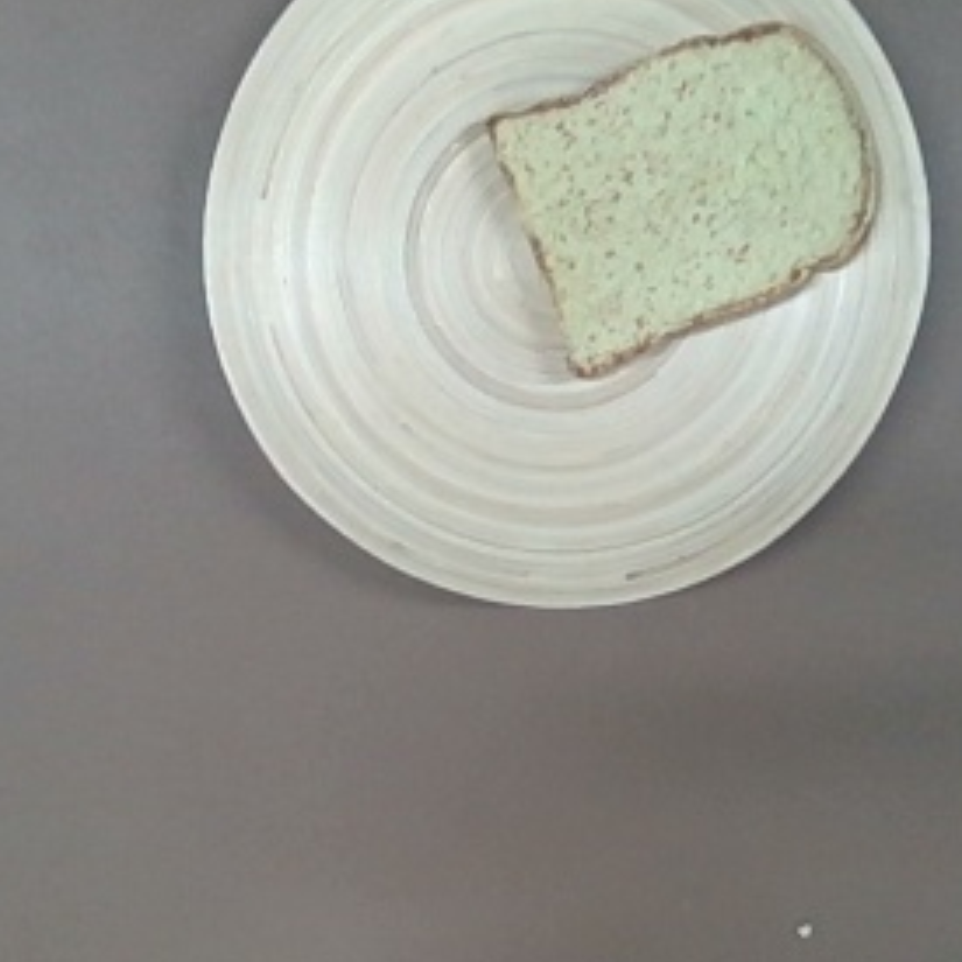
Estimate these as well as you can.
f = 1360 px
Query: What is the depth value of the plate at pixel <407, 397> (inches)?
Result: Somewhere near 23.9 in.
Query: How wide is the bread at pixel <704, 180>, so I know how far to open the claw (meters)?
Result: Approximately 0.142 m.
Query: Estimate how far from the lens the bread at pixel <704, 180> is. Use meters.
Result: That's 0.563 m.
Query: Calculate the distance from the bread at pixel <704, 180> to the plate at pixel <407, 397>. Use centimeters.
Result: Roughly 15.6 cm in a straight line.
